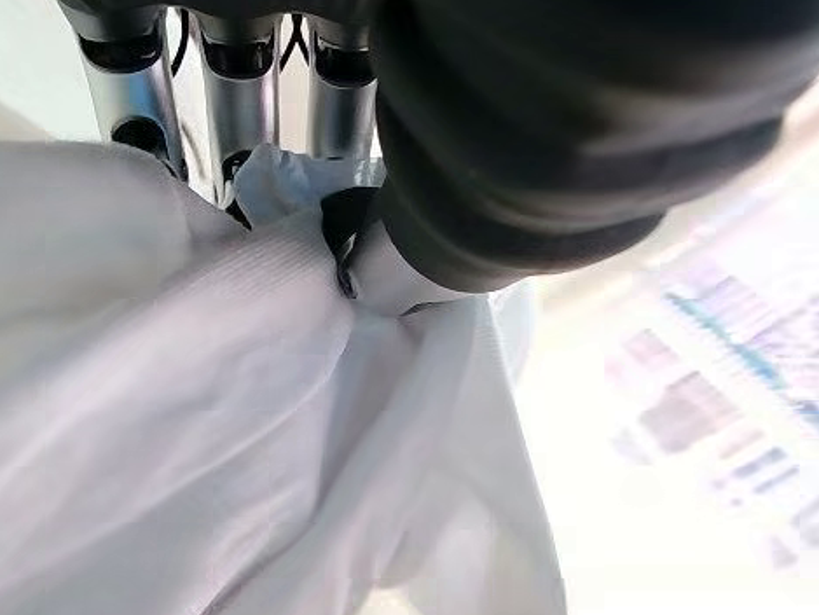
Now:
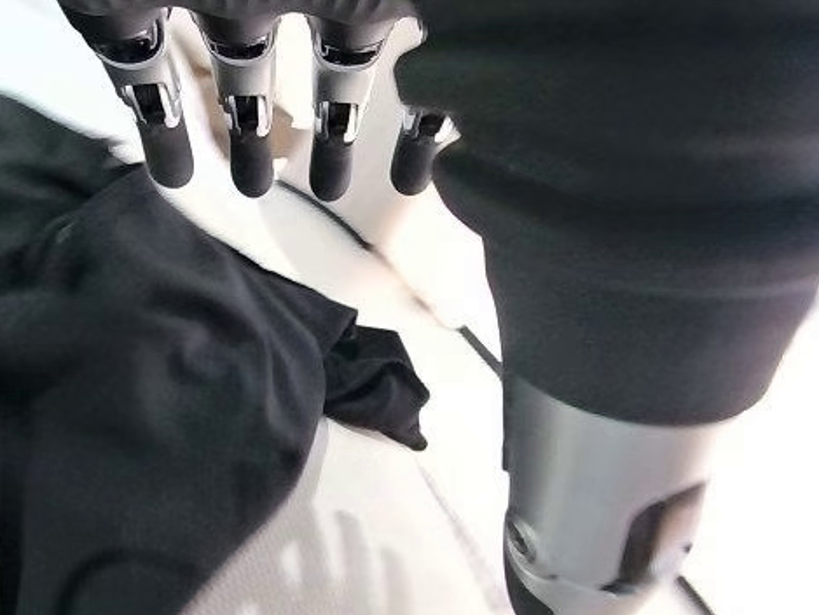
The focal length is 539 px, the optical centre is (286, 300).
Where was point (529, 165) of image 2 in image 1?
on the gripper
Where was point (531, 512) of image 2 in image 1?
on the gripper
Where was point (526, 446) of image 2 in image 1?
on the gripper
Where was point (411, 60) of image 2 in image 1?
on the gripper
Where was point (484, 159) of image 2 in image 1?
on the gripper
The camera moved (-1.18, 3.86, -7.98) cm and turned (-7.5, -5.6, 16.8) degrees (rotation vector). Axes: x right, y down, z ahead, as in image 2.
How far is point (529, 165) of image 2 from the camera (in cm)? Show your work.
Match in image 1: it moves with the camera, so can't triangulate
Estimated depth ≈ 5.5 cm
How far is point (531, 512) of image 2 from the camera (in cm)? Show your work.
Match in image 1: it moves with the camera, so can't triangulate
Estimated depth ≈ 7.2 cm
